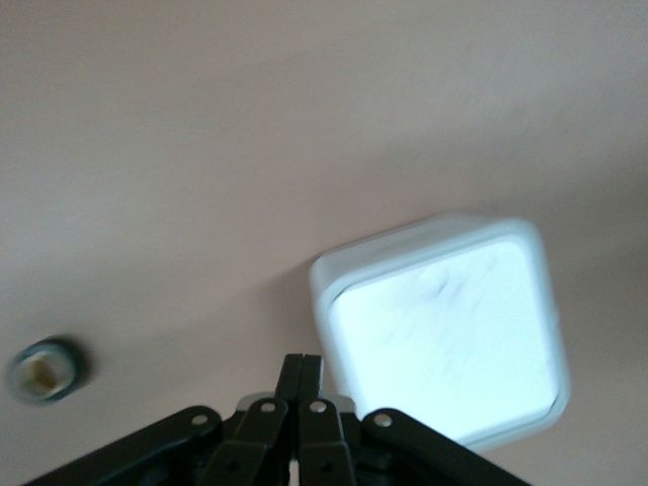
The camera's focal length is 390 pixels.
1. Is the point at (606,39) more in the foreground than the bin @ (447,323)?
no
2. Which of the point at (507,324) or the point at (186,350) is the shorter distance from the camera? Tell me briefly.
That would be the point at (507,324).
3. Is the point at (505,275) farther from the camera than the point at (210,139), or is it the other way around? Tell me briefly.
The point at (210,139) is farther.
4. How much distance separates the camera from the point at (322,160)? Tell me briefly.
Maybe 34.4 centimeters.
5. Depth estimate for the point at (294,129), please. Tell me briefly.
Somewhere near 33.7 centimeters.
